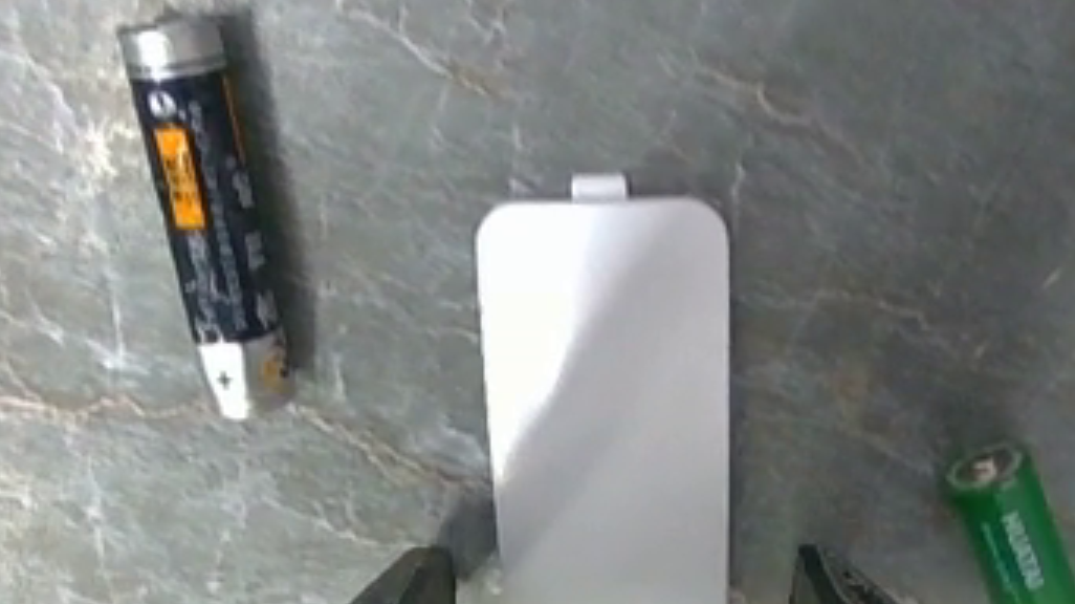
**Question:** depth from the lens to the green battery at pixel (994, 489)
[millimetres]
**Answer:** Looks like 136 millimetres.

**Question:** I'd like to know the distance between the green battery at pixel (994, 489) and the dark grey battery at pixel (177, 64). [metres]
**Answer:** Straight line: 0.10 metres.

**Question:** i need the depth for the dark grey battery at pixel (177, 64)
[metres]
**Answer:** The depth is 0.12 metres.

